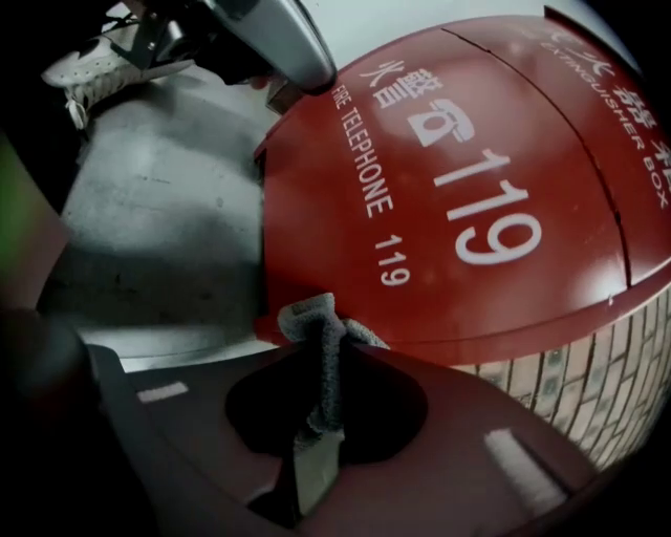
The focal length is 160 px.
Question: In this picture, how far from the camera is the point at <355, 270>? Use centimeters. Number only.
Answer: 11.2

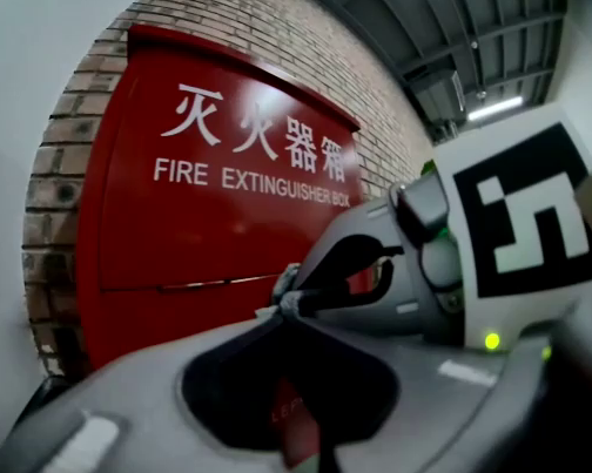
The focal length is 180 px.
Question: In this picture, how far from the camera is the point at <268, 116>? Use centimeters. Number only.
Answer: 16.5

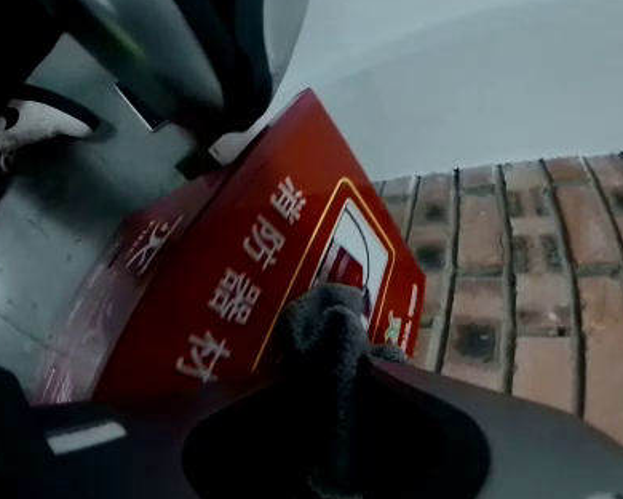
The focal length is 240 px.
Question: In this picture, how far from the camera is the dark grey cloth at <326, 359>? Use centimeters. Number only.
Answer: 10.3

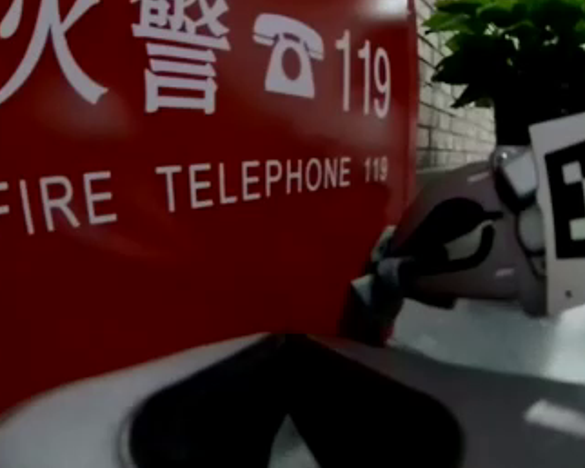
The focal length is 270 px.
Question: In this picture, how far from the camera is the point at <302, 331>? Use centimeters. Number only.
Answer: 18.0

